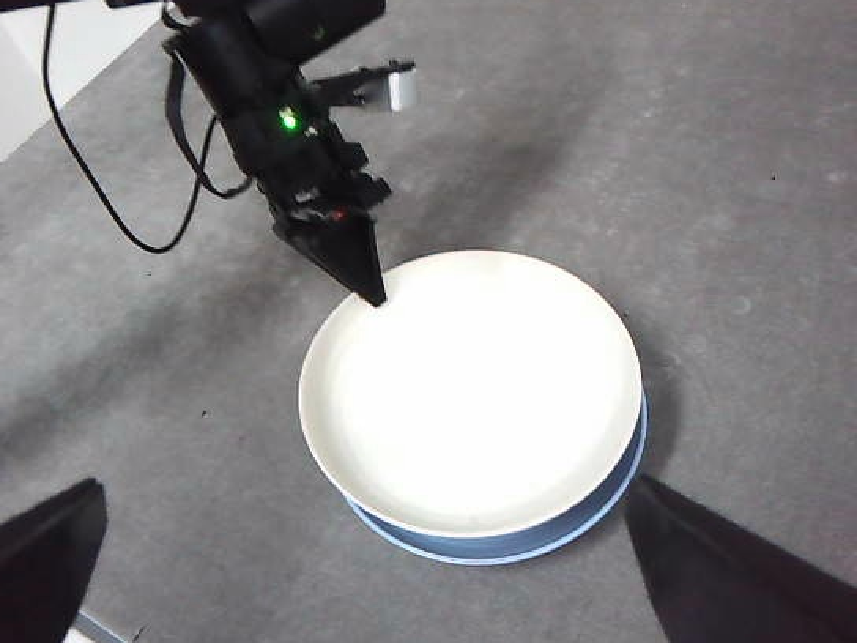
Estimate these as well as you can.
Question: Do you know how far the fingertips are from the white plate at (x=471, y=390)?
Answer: Roughly 0.341 m

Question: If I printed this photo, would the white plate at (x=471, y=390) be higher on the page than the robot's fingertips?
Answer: Yes

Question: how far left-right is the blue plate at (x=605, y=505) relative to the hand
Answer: Right: 0.131 m

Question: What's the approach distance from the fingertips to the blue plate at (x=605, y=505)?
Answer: Roughly 0.224 m

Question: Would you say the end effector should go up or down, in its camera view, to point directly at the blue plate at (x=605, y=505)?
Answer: Down

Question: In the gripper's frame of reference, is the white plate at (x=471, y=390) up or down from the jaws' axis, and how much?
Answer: Down: 0.130 m

